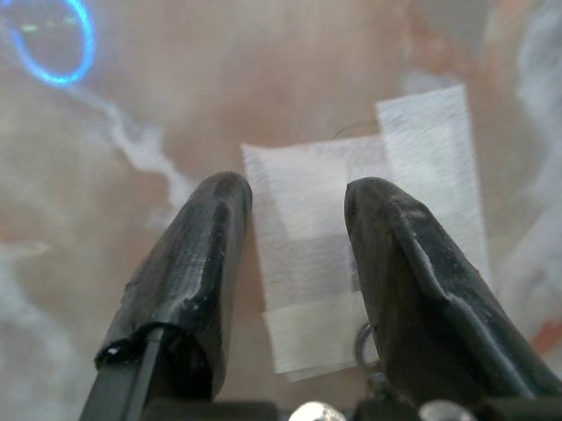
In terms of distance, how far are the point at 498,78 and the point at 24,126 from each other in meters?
0.157

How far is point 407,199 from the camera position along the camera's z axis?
8.4 cm

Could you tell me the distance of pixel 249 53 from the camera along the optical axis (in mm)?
114

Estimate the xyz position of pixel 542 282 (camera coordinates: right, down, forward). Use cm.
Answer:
(10.1, 2.9, 13.4)

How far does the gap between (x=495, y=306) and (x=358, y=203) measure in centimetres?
5.2

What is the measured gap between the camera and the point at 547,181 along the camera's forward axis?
0.128 metres

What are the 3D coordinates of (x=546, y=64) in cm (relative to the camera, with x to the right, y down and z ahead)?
(9.4, -5.0, 12.3)

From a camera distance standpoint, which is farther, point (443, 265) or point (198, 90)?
point (198, 90)

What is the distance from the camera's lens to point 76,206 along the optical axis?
0.114 metres

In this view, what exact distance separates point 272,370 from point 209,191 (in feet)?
0.226

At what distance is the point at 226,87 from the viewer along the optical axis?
114 mm

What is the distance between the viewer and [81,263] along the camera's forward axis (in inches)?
4.57

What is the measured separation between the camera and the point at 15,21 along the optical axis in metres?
0.106

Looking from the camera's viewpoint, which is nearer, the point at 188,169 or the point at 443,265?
the point at 443,265

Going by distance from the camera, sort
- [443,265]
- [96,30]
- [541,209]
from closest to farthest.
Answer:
[443,265] → [96,30] → [541,209]

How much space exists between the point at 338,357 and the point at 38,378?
10.3cm

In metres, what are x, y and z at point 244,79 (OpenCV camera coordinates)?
(-0.011, -0.041, 0.114)

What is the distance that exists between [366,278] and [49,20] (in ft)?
0.395

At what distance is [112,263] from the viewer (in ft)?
0.384

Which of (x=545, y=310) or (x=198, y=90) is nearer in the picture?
(x=198, y=90)

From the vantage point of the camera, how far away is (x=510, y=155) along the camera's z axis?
125 millimetres

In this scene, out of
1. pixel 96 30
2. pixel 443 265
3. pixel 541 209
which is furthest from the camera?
pixel 541 209

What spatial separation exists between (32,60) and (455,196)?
14.4cm
